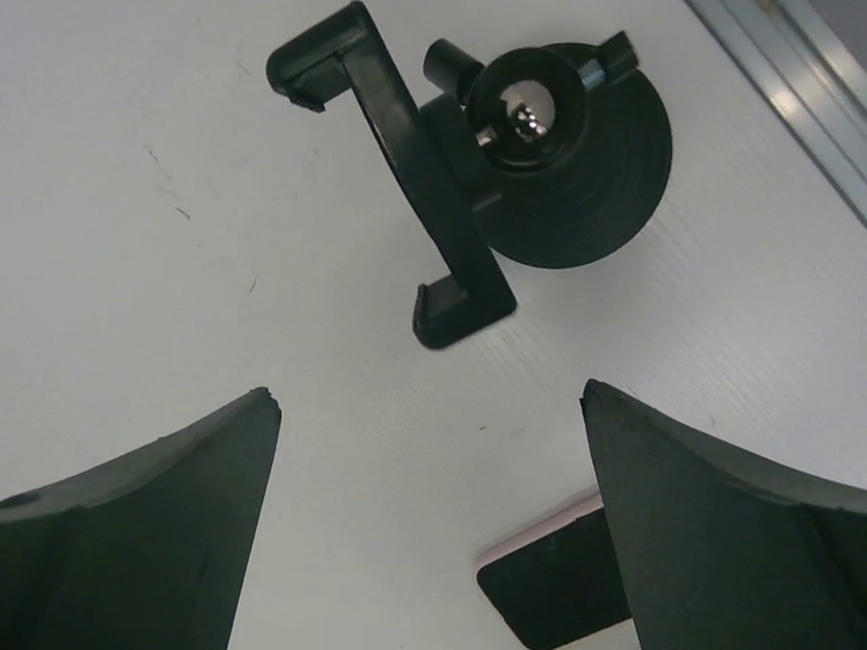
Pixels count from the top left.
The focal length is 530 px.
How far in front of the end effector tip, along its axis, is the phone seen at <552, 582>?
0.7 centimetres
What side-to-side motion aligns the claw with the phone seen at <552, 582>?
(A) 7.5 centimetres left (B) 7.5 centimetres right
B
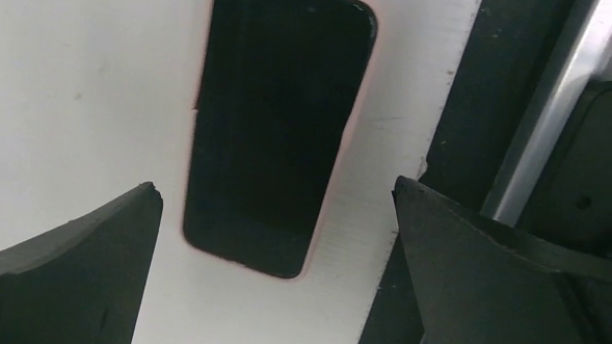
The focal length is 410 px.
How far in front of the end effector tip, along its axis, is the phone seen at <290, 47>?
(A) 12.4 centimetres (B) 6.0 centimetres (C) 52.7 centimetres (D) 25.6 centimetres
B
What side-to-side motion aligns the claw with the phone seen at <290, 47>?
0.5 centimetres right
